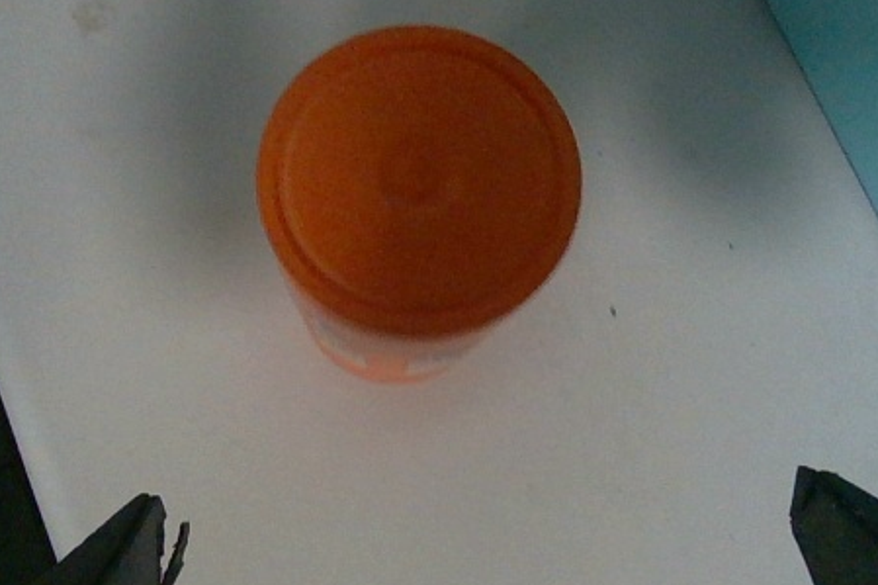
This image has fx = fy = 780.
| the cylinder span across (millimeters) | 47 |
